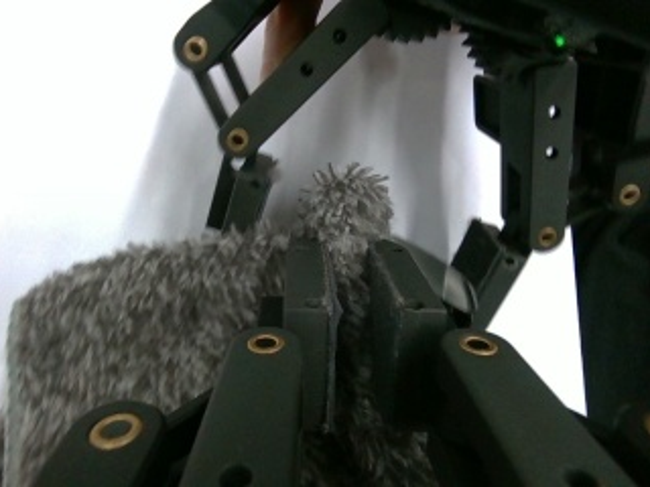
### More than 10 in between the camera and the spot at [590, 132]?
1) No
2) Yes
1

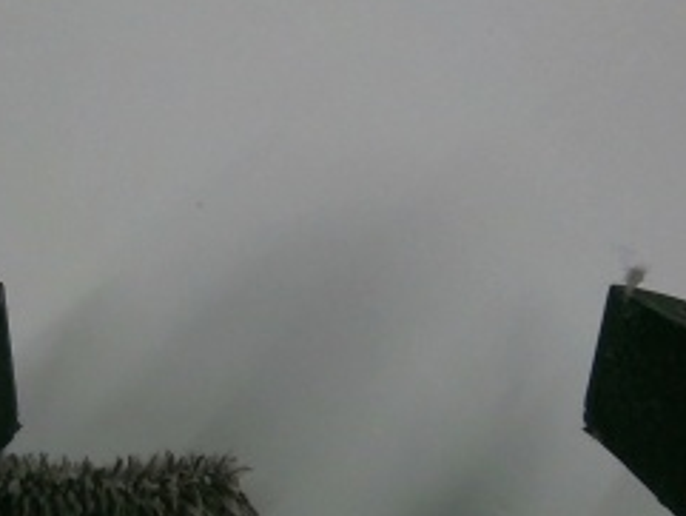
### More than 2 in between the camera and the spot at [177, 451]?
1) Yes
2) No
1

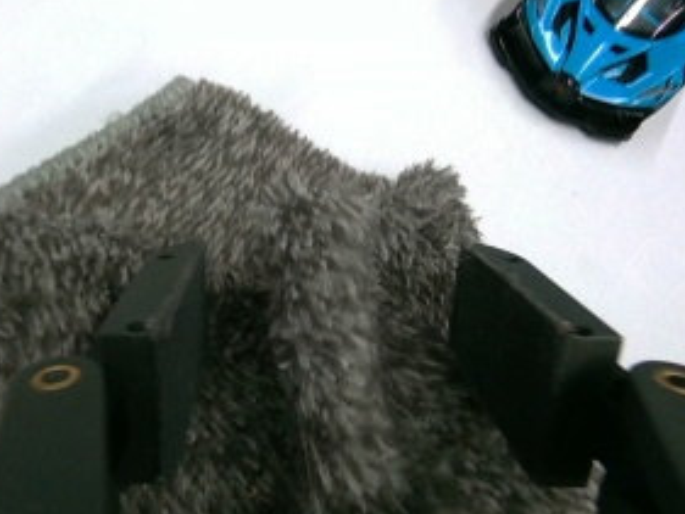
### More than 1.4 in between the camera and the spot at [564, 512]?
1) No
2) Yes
2

